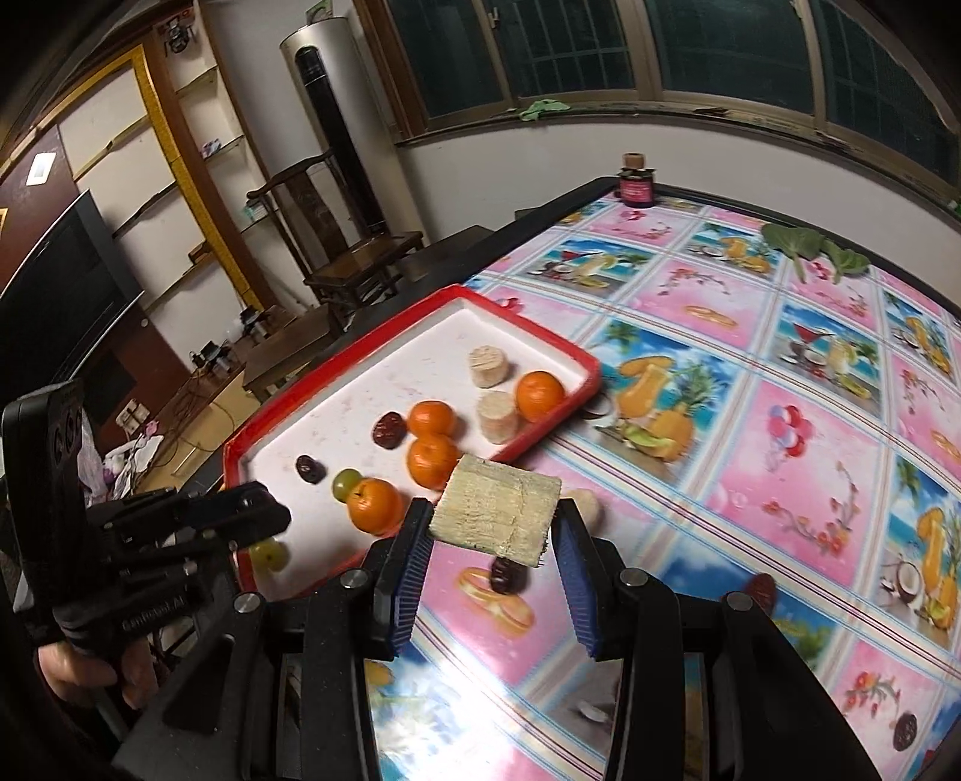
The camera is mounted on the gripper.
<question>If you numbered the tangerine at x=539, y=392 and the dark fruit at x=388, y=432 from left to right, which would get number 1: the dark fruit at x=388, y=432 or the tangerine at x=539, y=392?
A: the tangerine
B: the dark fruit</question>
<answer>B: the dark fruit</answer>
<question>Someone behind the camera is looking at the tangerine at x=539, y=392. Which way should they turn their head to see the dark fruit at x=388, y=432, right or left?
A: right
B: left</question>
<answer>B: left</answer>
